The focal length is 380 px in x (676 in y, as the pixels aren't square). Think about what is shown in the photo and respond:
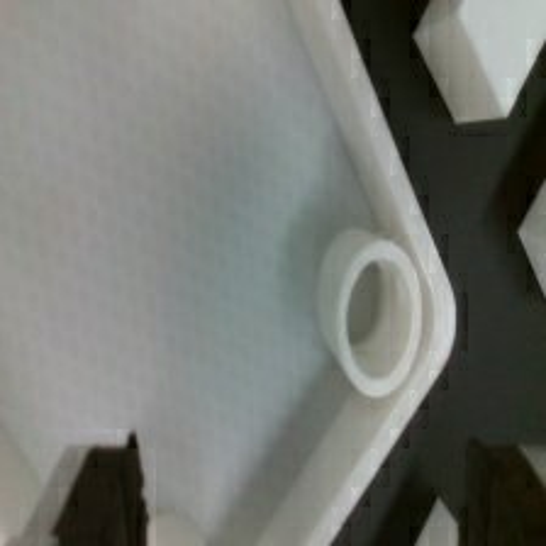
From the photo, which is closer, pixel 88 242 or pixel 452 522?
pixel 88 242

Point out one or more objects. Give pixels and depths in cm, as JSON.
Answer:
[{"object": "round corner socket", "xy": [383, 313], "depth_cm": 16.2}]

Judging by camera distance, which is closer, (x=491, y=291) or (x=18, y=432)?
(x=18, y=432)

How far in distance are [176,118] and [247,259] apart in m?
0.041

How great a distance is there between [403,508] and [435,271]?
77 mm

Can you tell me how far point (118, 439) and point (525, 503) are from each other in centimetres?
13.7

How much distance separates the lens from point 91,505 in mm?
69

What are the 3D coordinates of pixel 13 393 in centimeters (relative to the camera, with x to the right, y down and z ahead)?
(-9.8, 2.6, 14.4)

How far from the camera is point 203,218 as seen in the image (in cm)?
15.3

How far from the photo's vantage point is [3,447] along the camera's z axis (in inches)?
5.67

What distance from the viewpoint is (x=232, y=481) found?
0.164 metres

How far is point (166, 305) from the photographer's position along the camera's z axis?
0.501 ft

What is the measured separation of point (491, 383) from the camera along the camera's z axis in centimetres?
18.9

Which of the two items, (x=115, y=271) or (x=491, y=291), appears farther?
(x=491, y=291)

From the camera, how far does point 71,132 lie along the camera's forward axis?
14.1 cm

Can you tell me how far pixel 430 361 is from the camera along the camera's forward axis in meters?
0.143

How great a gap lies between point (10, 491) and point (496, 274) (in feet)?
0.700

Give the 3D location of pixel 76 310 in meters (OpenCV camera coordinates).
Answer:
(-0.076, 0.009, 0.146)
